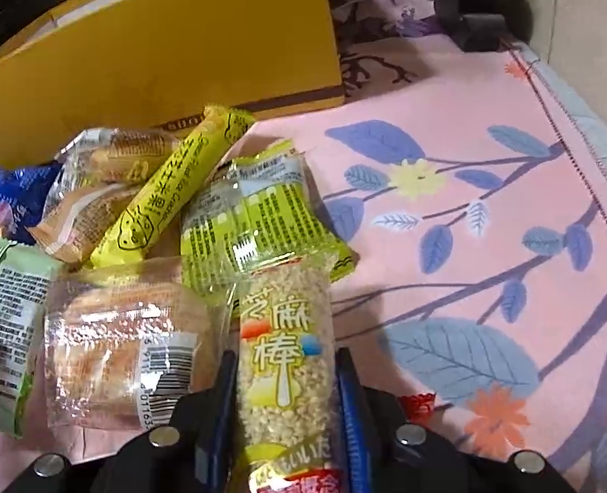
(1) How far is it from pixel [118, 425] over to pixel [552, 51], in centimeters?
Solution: 41.7 cm
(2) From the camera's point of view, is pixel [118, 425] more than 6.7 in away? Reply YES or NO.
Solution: NO
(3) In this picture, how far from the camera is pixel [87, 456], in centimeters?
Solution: 13.8 cm
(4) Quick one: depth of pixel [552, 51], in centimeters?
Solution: 27.9 cm
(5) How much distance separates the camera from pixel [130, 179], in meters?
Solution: 0.214 m
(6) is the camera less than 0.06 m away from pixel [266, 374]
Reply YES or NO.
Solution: NO
